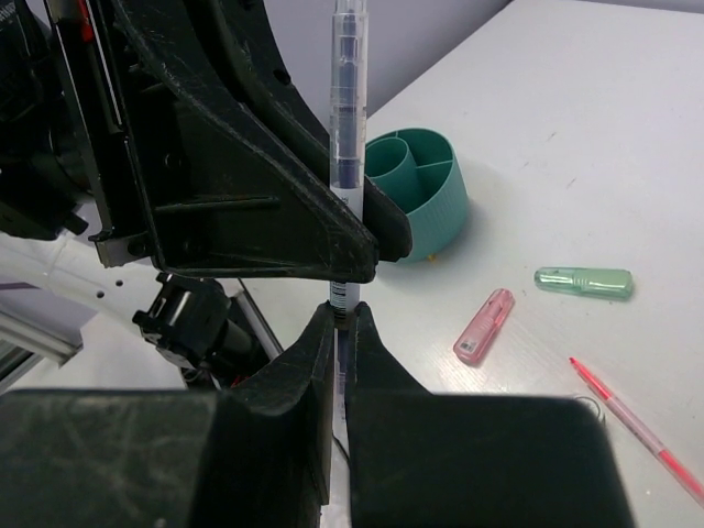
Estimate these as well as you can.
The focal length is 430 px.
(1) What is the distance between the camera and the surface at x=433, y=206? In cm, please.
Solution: 44.2 cm, roughly.
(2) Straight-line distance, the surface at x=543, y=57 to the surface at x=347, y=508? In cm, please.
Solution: Straight line: 65.4 cm.
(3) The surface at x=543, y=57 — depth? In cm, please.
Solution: The surface at x=543, y=57 sits about 64.3 cm away.
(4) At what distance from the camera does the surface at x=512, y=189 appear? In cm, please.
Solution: 52.3 cm or so.
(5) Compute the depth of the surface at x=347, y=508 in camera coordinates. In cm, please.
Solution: The camera is 38.7 cm from the surface at x=347, y=508.
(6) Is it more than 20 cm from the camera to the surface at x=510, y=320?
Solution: Yes
